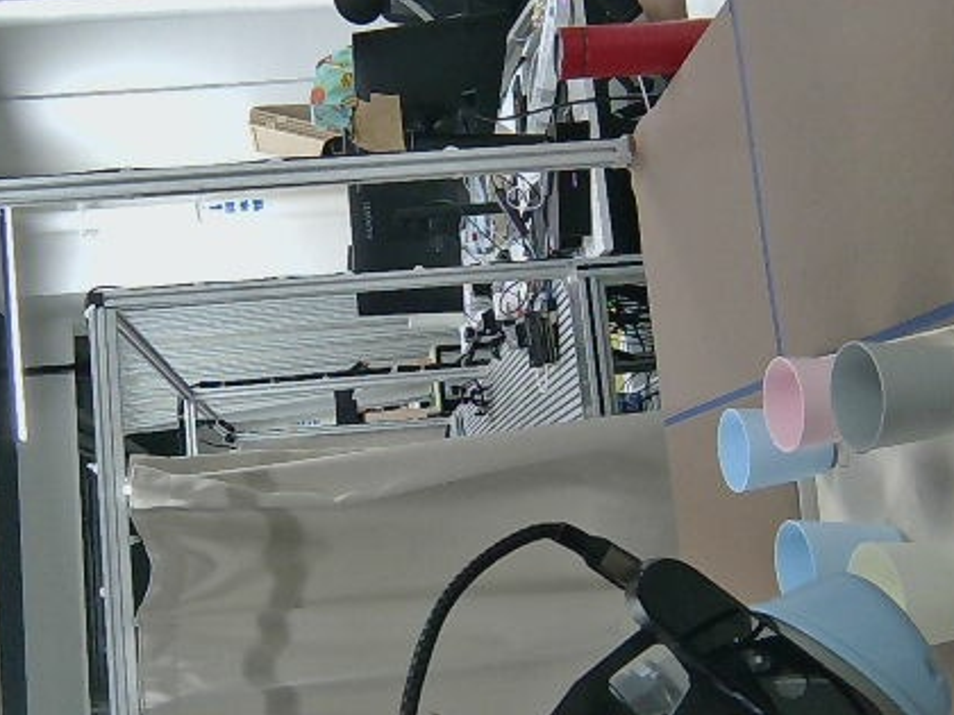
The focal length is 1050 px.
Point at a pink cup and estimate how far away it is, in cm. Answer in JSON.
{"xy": [798, 382], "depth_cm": 81.2}
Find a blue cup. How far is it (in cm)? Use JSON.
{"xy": [812, 550], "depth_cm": 80.2}
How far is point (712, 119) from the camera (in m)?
1.166
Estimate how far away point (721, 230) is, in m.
1.163
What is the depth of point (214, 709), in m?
1.946
